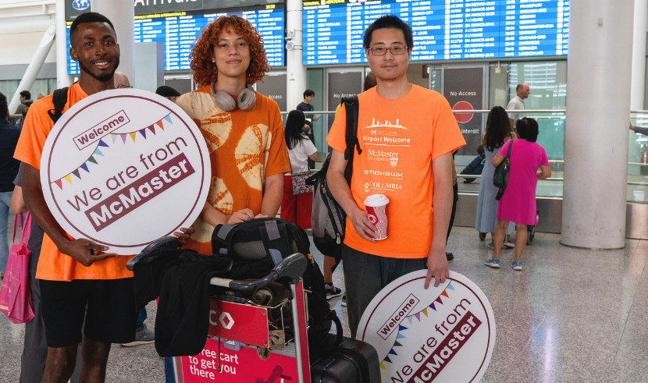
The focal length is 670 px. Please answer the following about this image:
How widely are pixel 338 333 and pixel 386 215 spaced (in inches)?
18.2

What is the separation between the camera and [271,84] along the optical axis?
41.6 feet

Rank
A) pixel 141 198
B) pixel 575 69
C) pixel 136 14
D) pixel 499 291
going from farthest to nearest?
pixel 136 14 > pixel 575 69 > pixel 499 291 > pixel 141 198

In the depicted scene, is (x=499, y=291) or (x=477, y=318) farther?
(x=499, y=291)

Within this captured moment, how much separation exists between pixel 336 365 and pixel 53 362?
0.91m

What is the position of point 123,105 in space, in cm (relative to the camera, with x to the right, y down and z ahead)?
(-62, -26, 202)

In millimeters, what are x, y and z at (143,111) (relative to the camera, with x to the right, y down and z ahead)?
(-560, -250, 2047)

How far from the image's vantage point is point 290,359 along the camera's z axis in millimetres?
1882

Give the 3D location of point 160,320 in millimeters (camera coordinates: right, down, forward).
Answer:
(-443, 351, 1784)

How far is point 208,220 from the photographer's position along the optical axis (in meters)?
2.17

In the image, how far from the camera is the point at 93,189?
6.50ft

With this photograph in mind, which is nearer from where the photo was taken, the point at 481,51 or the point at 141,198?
the point at 141,198

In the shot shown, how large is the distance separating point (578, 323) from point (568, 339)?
38 cm

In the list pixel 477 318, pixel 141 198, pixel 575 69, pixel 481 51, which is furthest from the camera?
pixel 481 51

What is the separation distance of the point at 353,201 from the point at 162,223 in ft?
2.29

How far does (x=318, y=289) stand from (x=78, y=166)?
813 mm

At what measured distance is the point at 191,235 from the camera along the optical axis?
222 cm

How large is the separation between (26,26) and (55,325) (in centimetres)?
1554

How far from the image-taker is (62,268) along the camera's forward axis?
78.9 inches

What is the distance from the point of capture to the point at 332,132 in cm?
250

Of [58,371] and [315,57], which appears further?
[315,57]

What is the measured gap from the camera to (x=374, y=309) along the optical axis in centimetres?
240

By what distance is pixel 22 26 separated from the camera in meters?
15.6
